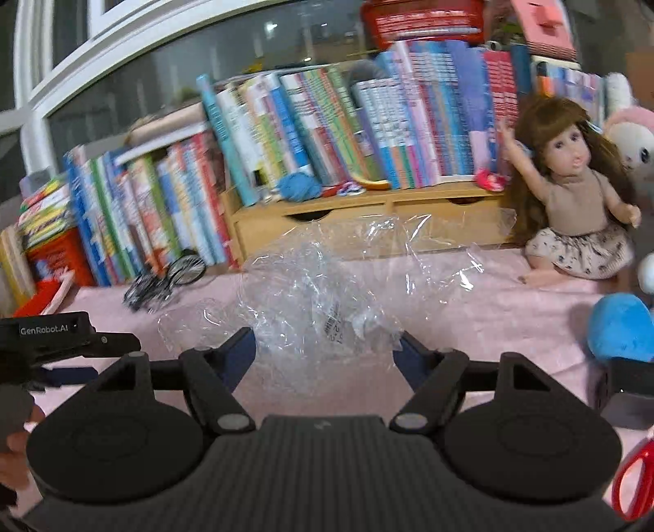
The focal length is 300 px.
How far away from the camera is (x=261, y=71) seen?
1.460ft

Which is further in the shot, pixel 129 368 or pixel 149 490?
pixel 129 368

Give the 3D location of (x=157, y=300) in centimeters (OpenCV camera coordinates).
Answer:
(-25.6, 5.8, 41.6)

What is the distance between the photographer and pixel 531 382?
6.7 centimetres

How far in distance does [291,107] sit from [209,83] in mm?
147

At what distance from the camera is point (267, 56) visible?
60.0 centimetres

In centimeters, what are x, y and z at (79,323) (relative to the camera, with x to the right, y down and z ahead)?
(-15.7, 3.9, 14.6)

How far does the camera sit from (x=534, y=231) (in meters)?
0.360

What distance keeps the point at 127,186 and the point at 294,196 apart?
332mm

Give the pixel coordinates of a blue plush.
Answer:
[621, 327]

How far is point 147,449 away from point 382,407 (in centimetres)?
20.0

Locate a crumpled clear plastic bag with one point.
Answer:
(327, 278)

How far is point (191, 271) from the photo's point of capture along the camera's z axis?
0.444 metres

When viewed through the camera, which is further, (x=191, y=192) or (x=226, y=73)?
(x=226, y=73)

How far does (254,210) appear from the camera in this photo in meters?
0.477

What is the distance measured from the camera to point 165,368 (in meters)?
0.078

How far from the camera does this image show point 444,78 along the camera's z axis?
379 mm

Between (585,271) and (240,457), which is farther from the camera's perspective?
(585,271)

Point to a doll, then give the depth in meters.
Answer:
[572, 192], 0.285 meters

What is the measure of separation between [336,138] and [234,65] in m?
0.397
